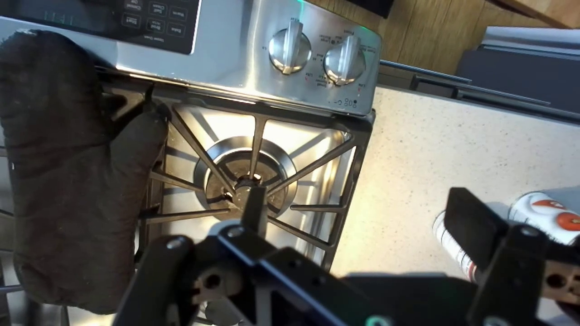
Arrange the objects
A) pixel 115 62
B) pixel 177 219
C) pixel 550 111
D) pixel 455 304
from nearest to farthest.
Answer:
pixel 455 304 → pixel 115 62 → pixel 177 219 → pixel 550 111

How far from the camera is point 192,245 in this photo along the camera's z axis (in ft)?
0.36

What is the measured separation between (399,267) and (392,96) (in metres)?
0.30

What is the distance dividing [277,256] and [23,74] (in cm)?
36.8

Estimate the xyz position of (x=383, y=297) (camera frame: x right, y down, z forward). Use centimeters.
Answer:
(2.4, 3.5, 8.8)

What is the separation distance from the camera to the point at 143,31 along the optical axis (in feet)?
1.23

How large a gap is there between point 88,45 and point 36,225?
0.719 feet

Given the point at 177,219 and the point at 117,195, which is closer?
the point at 117,195

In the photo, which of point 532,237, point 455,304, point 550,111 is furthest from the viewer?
point 550,111

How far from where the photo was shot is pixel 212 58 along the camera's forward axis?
0.39 meters

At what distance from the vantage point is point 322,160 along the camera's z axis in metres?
0.43

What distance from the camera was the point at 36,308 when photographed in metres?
0.52

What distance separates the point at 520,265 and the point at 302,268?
6.0 centimetres

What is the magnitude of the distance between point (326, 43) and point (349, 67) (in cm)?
4.8

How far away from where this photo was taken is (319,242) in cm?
48.4

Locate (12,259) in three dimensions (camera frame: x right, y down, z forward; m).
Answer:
(-0.398, 0.135, 0.473)

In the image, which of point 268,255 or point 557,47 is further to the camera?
point 557,47

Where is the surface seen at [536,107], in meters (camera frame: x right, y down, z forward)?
(0.400, -0.094, 0.545)

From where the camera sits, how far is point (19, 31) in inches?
12.73

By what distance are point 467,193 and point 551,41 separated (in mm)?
1226

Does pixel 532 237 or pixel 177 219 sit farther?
pixel 177 219

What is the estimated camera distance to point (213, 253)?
11.3 cm

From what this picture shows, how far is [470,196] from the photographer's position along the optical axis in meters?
0.15
